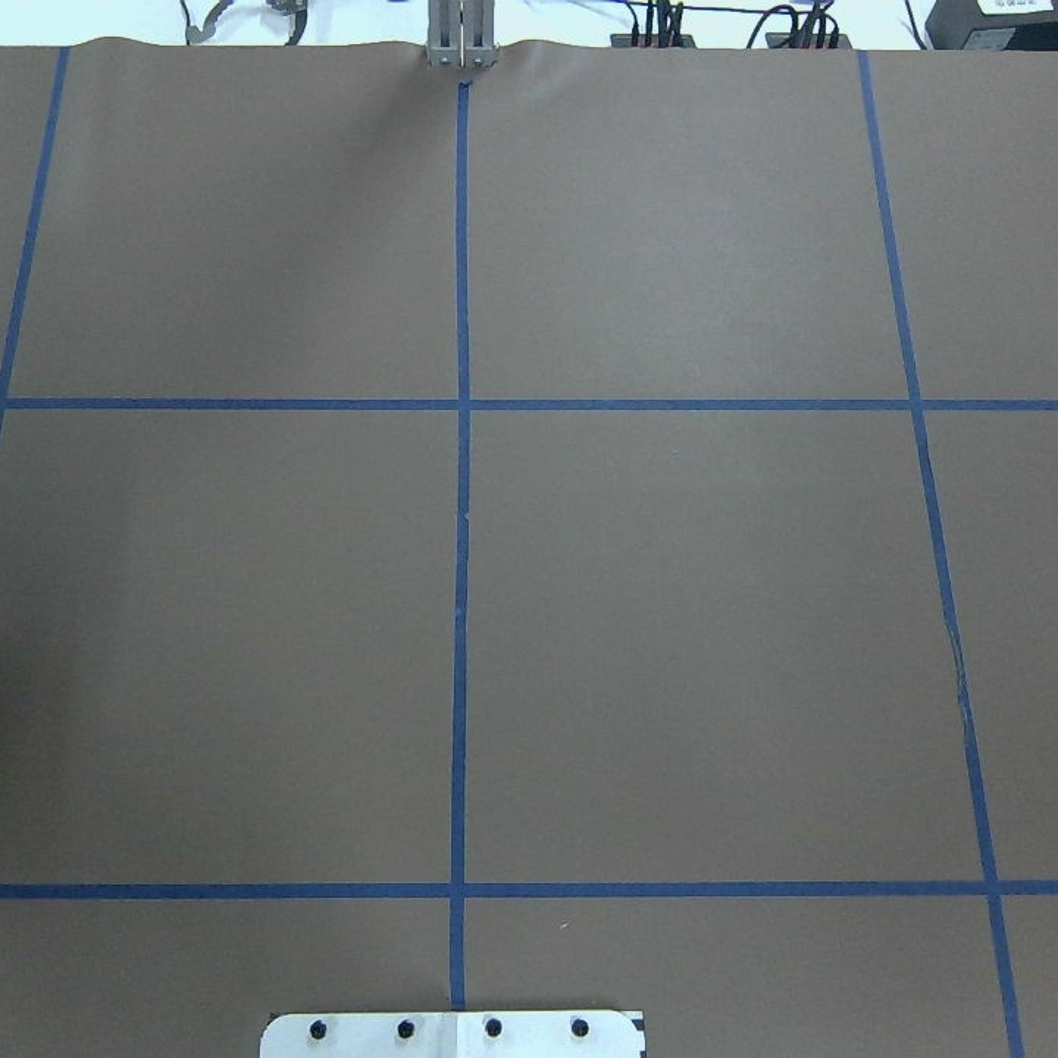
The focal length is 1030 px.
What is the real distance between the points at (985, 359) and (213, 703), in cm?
73.3
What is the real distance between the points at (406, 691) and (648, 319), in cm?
40.1
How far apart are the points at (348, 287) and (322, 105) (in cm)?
21.8
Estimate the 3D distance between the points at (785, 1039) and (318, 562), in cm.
50.0
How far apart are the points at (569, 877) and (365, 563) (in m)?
0.295
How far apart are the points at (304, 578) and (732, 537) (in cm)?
35.7
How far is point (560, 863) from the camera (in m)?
0.768
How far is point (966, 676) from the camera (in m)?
0.819
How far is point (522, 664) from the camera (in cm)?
81.9
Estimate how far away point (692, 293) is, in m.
0.942
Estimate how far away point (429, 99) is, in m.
1.019
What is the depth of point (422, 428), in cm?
89.3
